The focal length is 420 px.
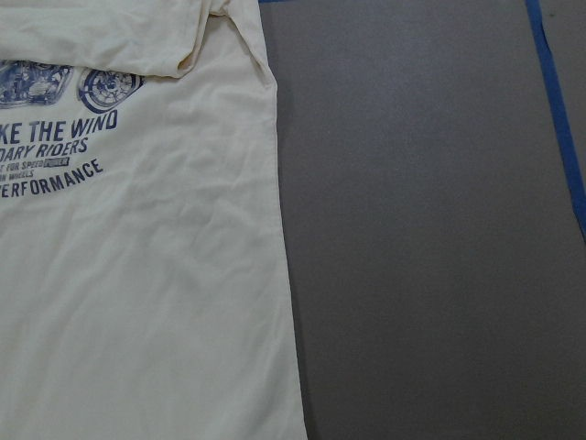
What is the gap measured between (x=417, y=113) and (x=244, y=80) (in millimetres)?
129

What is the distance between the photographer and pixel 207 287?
0.885ft

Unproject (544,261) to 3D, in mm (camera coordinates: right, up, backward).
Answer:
(154, -27, -261)

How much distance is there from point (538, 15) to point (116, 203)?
1.108ft

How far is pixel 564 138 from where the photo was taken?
0.932 ft

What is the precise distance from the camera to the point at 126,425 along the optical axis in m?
0.248

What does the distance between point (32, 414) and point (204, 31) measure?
0.289 metres

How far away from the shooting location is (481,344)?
24.9 centimetres

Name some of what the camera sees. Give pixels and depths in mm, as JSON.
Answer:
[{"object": "T-shirt", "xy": [137, 275], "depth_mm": 276}]

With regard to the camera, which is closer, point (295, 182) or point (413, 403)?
point (413, 403)

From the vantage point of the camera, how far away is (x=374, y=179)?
286 mm

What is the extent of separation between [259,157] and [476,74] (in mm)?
167

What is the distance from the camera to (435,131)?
0.962 feet

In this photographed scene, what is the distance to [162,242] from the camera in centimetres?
28.1

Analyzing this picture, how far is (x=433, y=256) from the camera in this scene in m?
0.267

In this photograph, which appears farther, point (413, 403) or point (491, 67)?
point (491, 67)

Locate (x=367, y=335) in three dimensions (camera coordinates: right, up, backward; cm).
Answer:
(4.4, -7.0, -25.6)

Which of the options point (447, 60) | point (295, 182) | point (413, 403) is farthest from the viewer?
point (447, 60)
